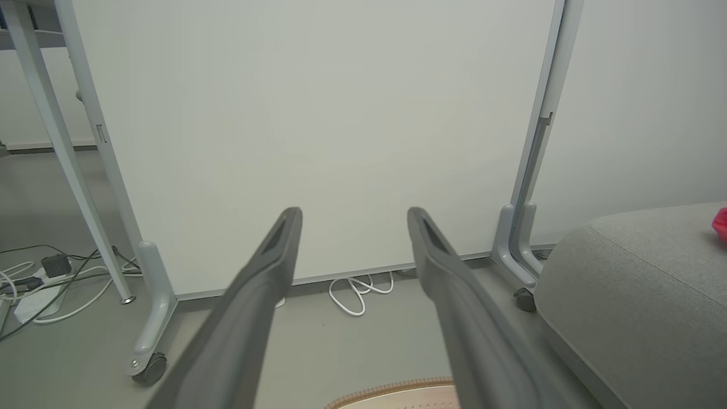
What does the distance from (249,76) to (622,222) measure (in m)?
0.776

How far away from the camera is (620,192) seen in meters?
0.902

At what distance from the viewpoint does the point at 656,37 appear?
2.290 ft

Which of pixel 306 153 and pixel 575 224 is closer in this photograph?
pixel 306 153

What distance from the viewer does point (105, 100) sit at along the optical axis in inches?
19.99

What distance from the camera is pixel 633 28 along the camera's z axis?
2.217 feet

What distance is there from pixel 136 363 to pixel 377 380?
1.660ft

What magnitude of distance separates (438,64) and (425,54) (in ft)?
0.127

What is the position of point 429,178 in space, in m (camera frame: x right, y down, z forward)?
(0.171, -0.044, 0.724)

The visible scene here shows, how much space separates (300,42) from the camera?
0.541m

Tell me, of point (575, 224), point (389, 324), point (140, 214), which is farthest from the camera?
point (575, 224)

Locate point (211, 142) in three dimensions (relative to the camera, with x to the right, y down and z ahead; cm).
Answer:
(-32.2, -11.0, 57.9)

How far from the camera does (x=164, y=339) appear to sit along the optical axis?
66.6 centimetres

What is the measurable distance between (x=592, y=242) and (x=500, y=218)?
12.96 inches

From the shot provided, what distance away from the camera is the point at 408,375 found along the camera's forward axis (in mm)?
595

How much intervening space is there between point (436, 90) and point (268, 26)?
1.235 ft

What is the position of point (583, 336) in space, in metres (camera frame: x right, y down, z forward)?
(0.406, 0.262, 0.495)

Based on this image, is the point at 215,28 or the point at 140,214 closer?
the point at 215,28

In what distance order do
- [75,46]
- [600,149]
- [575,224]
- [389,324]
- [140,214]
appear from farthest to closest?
1. [575,224]
2. [600,149]
3. [389,324]
4. [140,214]
5. [75,46]

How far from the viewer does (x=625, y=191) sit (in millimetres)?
907

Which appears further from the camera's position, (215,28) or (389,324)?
(389,324)

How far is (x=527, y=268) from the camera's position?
33.34 inches

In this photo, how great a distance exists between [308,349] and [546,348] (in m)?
0.571
